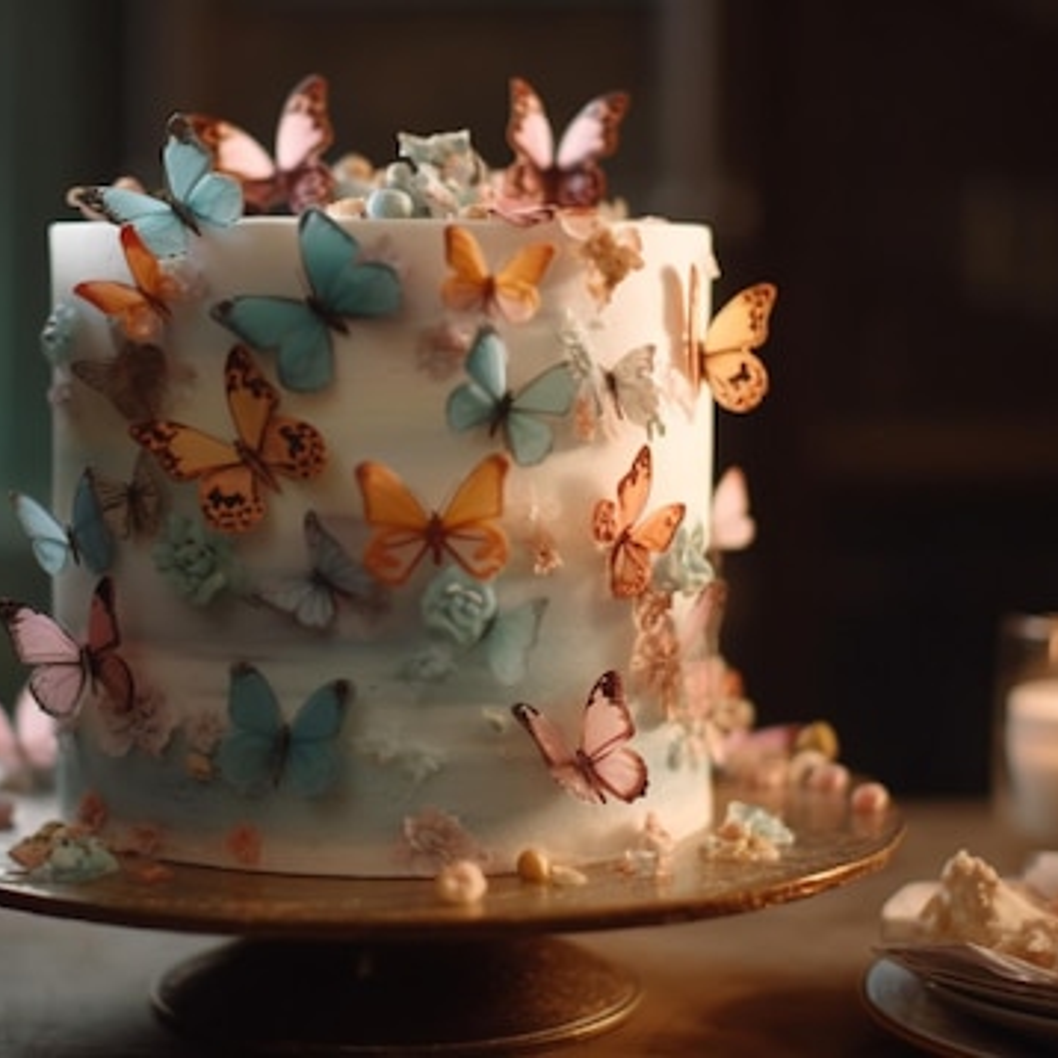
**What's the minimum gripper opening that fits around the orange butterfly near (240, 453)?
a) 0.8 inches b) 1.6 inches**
b) 1.6 inches

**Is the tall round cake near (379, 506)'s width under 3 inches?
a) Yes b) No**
b) No

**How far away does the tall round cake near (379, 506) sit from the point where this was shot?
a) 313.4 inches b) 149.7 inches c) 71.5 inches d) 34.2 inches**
d) 34.2 inches

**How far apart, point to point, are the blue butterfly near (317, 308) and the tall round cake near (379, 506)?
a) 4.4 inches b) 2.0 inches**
b) 2.0 inches

